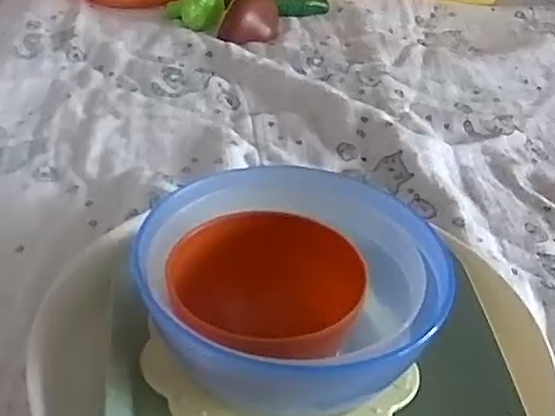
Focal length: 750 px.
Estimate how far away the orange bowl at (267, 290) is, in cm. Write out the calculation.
Physical size: about 6.5 cm
Opposite edges: (165, 268), (365, 298)
Size in pixels = sqrt((365 - 165)^2 + (298 - 268)^2) = 202 px
Depth = focal length * physical size / size in pixels = 750 * 6.5 / 202 = 24.1 cm
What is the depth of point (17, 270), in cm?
31.5
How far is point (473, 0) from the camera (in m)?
0.554
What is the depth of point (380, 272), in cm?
24.1
